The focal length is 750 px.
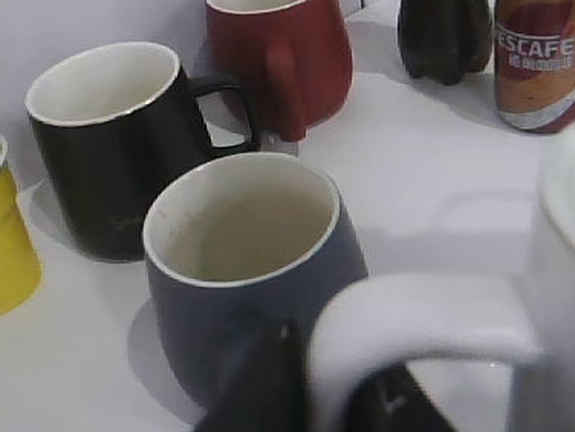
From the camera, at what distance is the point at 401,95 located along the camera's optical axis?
488 millimetres

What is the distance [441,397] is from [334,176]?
16.1 cm

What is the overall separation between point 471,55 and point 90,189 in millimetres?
254

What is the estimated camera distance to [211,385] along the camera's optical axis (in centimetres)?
28.8

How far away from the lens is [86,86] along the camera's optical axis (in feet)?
1.360

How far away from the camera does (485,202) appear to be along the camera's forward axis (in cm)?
39.5

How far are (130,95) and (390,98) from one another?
171mm

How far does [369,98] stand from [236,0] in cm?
10.8

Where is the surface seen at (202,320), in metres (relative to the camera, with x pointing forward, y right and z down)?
(0.276, -0.031, 0.038)

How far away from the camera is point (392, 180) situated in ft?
1.390

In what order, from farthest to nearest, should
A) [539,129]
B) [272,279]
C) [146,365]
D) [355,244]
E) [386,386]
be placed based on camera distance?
1. [539,129]
2. [146,365]
3. [355,244]
4. [272,279]
5. [386,386]

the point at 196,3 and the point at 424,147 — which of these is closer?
the point at 424,147

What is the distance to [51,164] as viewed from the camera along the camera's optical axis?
15.29 inches

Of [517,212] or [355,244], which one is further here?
[517,212]

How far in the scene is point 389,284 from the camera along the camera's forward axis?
0.100 meters

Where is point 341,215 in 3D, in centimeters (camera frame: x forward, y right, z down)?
(28.9, 2.1, 0.0)

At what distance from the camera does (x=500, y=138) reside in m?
0.434

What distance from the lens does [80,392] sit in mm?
346

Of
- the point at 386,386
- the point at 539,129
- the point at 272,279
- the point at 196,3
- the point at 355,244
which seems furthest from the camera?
the point at 196,3

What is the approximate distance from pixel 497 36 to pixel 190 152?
0.603ft

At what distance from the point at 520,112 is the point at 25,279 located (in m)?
0.287

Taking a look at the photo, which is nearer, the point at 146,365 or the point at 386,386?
the point at 386,386

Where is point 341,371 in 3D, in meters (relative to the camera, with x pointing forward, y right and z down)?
(0.095, 0.007, 0.019)
